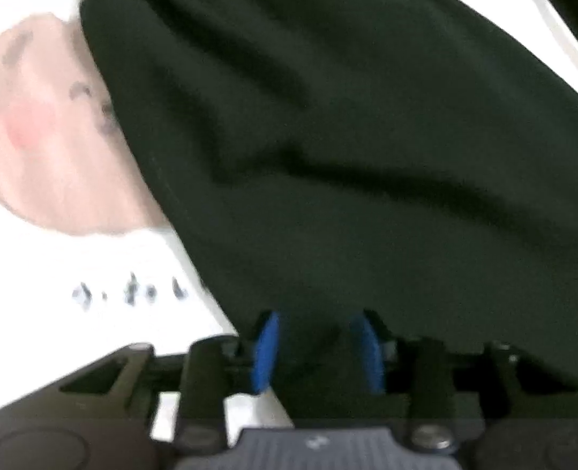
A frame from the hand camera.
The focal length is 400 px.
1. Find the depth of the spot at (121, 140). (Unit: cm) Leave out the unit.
23.2
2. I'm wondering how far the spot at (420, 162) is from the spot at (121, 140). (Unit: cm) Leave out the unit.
18.2
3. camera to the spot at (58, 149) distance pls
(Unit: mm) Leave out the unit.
221
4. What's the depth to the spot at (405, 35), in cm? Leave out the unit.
22.8
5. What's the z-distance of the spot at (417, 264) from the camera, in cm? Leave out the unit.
21.0
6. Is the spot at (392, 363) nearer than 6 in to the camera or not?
Yes
